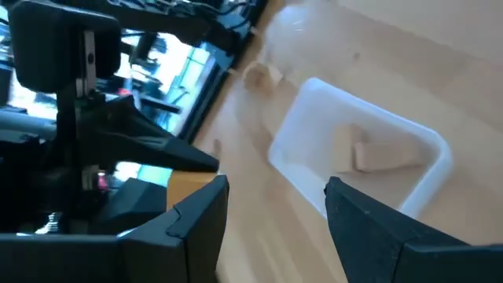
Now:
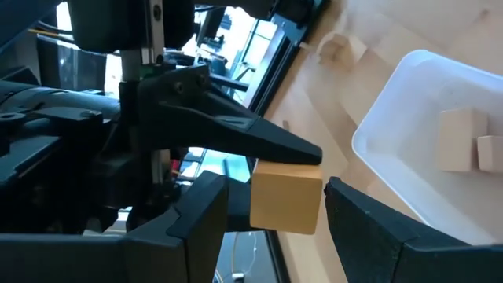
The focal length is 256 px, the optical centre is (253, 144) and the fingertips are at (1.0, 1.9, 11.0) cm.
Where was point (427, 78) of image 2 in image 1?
[322, 101]
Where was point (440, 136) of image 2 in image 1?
[332, 145]
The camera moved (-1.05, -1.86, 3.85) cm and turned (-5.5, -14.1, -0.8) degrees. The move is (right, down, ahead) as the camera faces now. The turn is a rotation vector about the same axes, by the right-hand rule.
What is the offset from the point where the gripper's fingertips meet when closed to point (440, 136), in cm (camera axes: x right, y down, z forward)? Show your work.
Same point in image 1: (332, 145)
Lens distortion: small, but the point shifts too little to triangulate reliably
Depth ≈ 26.6 cm
Right of the camera ≈ 19.7 cm
Down from the camera ≈ -0.9 cm
From the fingertips = (right, down, depth) − fingertips = (19.7, -0.9, 26.6) − (1.0, 1.9, 11.0) = (18.7, -2.8, 15.6) cm
Would the fingertips close on that exact spot? no
